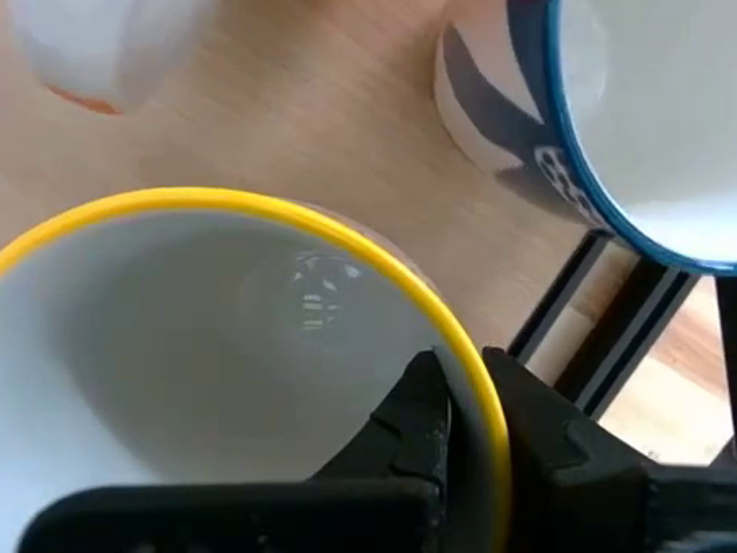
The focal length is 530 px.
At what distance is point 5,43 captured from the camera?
0.16 meters

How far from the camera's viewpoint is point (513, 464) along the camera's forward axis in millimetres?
70

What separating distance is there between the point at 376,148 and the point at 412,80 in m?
0.03

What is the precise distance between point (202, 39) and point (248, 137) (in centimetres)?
3.2

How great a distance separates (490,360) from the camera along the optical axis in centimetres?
10.0

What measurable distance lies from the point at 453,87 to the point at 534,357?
17.5 cm

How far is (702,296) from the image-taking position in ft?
0.89

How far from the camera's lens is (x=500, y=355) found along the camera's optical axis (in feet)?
0.34

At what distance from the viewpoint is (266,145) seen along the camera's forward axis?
18.4 cm

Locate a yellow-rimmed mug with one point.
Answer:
(173,381)

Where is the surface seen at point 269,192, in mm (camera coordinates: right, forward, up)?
(-34, 189, 29)

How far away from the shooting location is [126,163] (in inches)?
7.02

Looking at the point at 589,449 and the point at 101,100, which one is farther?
the point at 101,100

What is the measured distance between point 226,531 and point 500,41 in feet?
0.28

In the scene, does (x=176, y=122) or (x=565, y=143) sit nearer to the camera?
(x=565, y=143)

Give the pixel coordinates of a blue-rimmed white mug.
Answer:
(726, 122)

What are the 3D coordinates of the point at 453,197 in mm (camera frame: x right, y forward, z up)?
(33, 200, 30)

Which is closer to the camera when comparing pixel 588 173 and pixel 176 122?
pixel 588 173

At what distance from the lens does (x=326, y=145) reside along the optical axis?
18.7 cm
